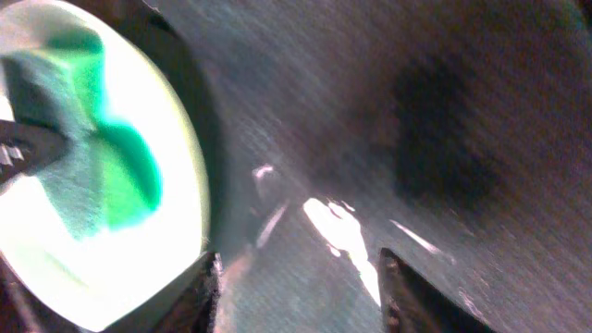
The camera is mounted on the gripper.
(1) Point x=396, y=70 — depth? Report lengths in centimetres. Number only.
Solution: 11.0
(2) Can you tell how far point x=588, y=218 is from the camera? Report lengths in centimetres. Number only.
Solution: 9.8
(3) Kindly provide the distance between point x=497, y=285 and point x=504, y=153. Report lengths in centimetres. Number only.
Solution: 5.0
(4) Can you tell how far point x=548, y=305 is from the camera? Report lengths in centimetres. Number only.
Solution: 10.7
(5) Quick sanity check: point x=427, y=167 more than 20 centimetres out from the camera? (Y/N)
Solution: N
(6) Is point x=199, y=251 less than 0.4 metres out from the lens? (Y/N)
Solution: Y
